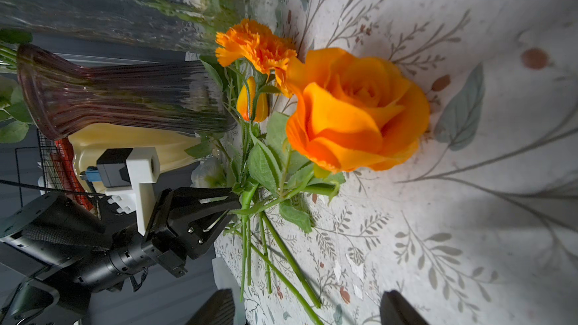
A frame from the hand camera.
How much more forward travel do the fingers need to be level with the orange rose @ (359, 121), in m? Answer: 0.027
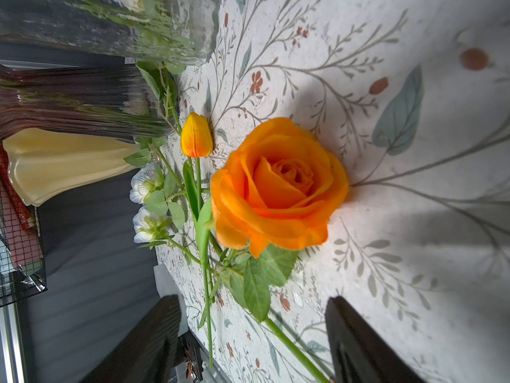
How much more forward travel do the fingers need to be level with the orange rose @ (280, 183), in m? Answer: 0.030
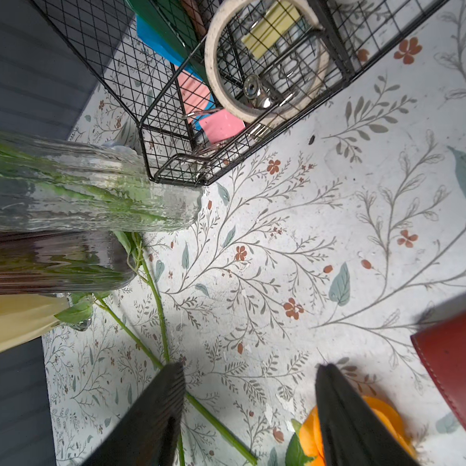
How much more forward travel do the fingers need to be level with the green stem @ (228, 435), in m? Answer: 0.098
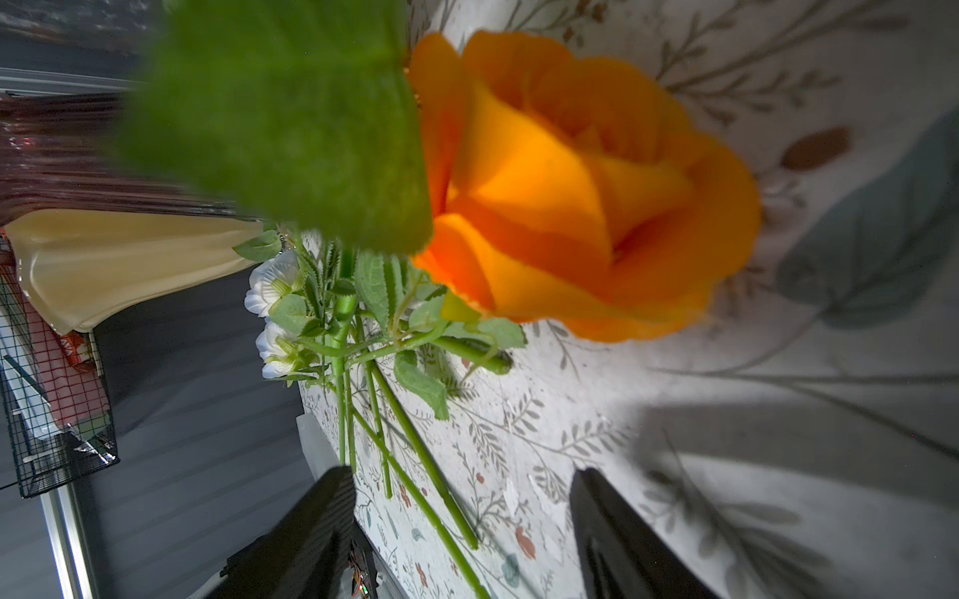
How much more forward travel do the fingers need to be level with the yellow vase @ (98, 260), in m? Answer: 0.238
